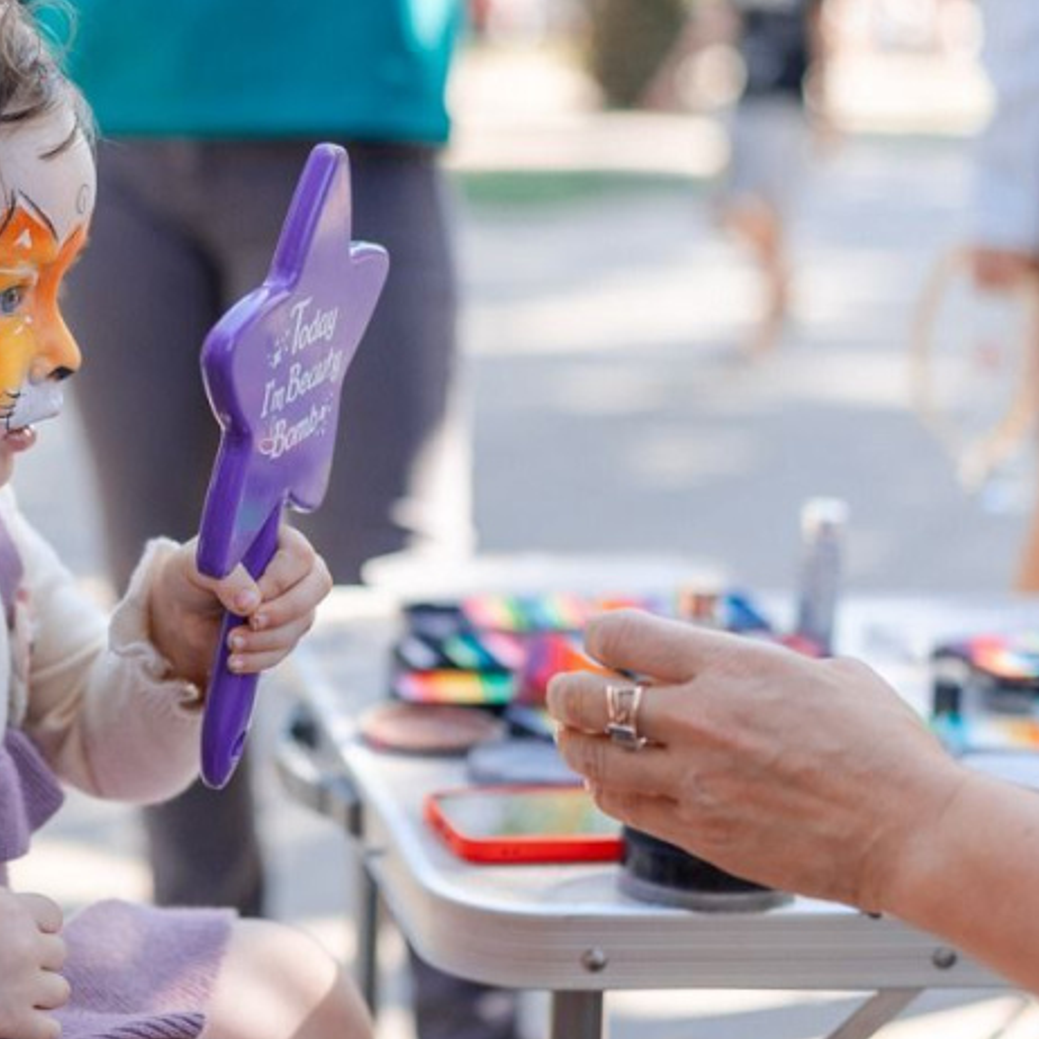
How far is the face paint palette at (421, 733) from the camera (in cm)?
204.1
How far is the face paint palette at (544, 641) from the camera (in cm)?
221.5
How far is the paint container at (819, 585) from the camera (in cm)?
223.8
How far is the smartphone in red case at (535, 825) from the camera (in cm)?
177.1
